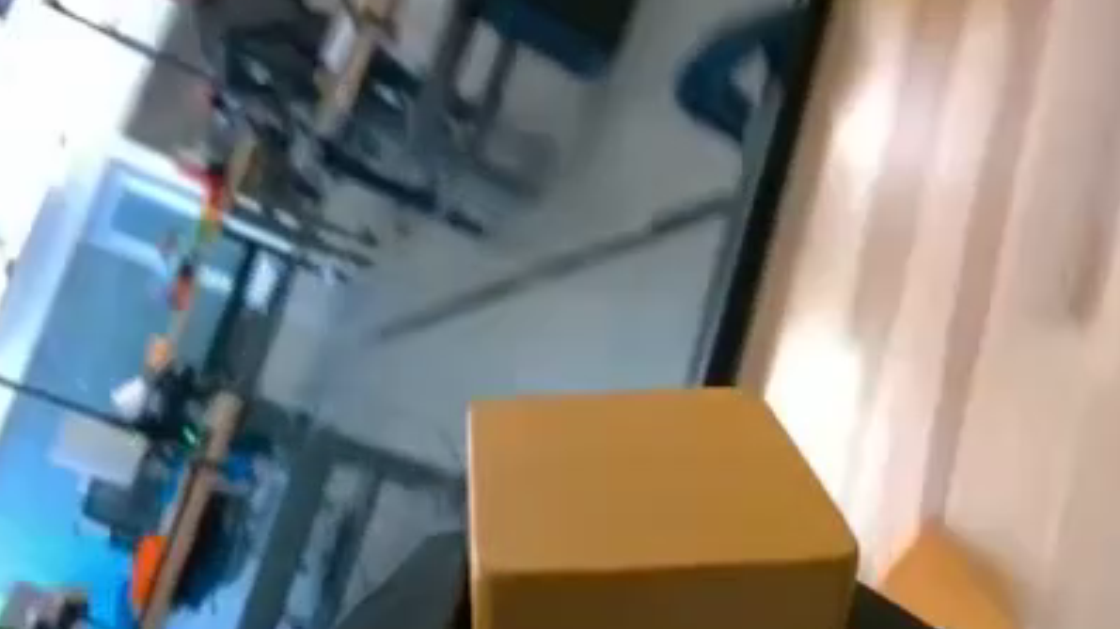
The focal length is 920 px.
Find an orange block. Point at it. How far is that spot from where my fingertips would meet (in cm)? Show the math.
Where the fingertips would meet: at (607, 580), depth ≈ 11.0 cm
Orange block: at (664, 542), depth ≈ 7.2 cm
Forward = object depth − fingertip depth = 7.2 − 11.0 = -3.8 cm
Right of the fingertips ≈ 0.1 cm
Down from the fingertips ≈ -0.9 cm
Straight-line distance = √(forward² + right² + down²) = √((-3.8)² + 0.1² + (-0.9)²) = 3.9 cm
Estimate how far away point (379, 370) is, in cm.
384.1
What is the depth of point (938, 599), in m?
0.297
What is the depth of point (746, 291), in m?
0.475
